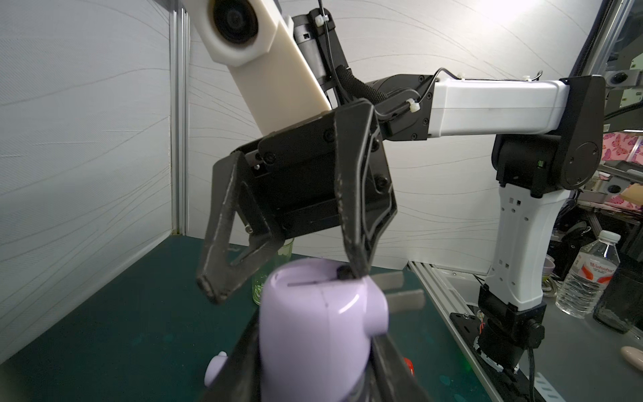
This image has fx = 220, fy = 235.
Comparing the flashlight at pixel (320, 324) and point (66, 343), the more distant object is point (66, 343).
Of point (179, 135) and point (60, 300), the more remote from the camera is point (179, 135).
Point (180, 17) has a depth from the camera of 53.4 centimeters.
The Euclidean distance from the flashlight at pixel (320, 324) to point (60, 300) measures 58.1 centimeters.
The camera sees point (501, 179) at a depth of 34.3 centimeters.
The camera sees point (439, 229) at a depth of 70.5 centimeters.
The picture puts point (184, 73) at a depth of 58.1 centimeters.
